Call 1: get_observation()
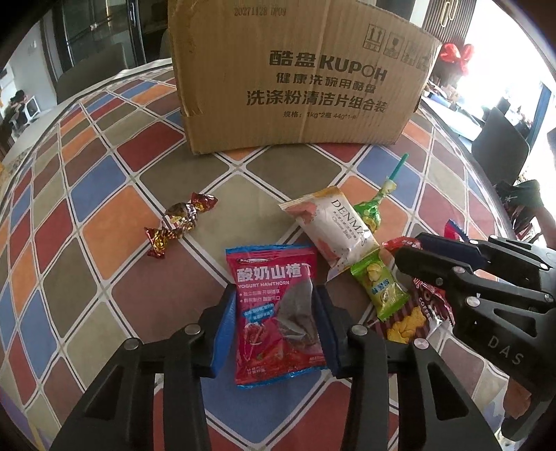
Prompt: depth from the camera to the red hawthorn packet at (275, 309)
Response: 109 mm from the camera.

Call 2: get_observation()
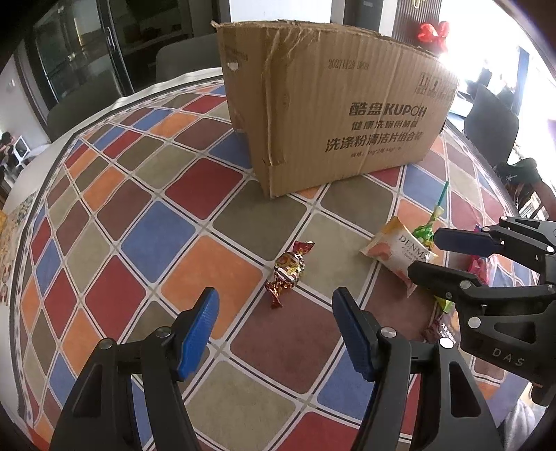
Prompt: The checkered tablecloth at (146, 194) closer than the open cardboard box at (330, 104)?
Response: No.

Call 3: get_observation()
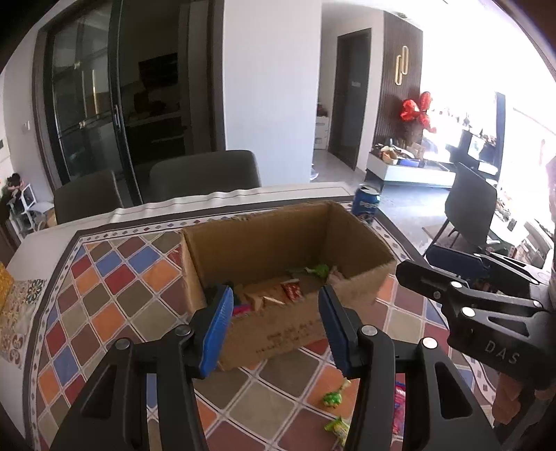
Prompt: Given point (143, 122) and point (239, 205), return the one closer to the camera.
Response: Point (239, 205), I think.

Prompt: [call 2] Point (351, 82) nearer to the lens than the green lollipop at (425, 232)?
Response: Yes.

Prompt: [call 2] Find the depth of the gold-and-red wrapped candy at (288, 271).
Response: It's roughly 151 mm from the lens.

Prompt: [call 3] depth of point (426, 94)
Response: Estimated at 1708 mm.

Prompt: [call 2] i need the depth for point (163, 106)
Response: 332 mm or so.

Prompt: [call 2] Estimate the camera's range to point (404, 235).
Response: Roughly 152 mm from the viewpoint.

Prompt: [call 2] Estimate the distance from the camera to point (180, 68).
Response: Roughly 425 mm.

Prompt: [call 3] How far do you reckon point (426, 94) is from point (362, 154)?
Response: Estimated: 1299 mm.

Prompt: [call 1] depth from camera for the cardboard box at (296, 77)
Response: 125 mm from the camera.

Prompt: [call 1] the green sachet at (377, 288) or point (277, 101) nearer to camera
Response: The green sachet at (377, 288), it seems.

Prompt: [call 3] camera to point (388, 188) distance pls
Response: I'd say 2376 mm.

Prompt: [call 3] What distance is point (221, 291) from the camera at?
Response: 106 mm from the camera.

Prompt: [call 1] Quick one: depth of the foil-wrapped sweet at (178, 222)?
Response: About 129 mm.

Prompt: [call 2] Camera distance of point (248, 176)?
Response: Looks like 219 mm.

